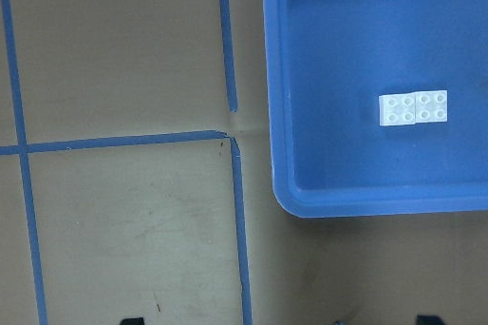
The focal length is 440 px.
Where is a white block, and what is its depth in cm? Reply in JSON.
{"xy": [396, 108], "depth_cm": 45.6}
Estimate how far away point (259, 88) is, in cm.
48.1
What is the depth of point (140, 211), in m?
0.50
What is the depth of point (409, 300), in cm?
49.7
